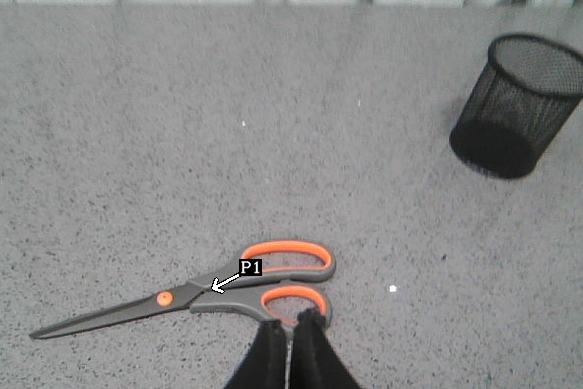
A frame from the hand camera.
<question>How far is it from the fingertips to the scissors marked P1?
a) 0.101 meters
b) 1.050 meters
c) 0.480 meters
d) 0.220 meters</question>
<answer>d) 0.220 meters</answer>
